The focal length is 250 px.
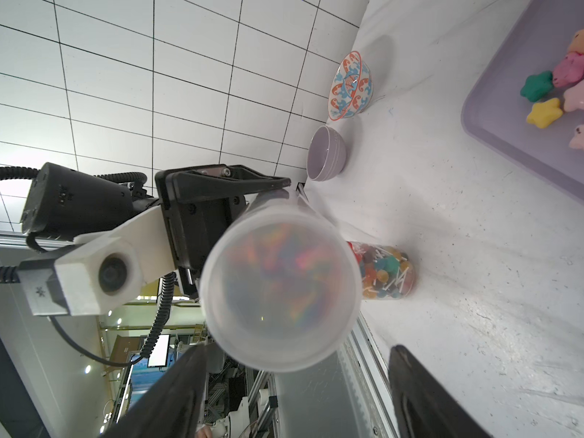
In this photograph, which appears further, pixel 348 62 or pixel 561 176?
pixel 348 62

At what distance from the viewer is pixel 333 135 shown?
51.2cm

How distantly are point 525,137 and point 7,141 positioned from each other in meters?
0.954

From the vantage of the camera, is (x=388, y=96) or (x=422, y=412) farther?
(x=388, y=96)

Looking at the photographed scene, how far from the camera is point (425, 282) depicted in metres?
0.326

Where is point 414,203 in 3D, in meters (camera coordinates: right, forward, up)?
(0.181, 0.358, 0.021)

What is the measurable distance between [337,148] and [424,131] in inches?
7.43

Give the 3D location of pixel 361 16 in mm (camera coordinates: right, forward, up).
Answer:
(171, 598, 464)

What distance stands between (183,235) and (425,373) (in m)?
0.173

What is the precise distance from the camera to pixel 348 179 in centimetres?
53.9

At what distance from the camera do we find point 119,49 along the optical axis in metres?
0.534

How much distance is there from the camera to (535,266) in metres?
0.219

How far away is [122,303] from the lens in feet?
0.450

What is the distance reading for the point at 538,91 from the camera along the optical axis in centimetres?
22.0

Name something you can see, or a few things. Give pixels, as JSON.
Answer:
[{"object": "cloudy lid", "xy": [280, 288]}]

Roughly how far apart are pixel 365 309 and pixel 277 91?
53.8 centimetres

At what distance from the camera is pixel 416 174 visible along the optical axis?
0.361 m

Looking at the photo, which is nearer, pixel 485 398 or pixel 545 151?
pixel 545 151
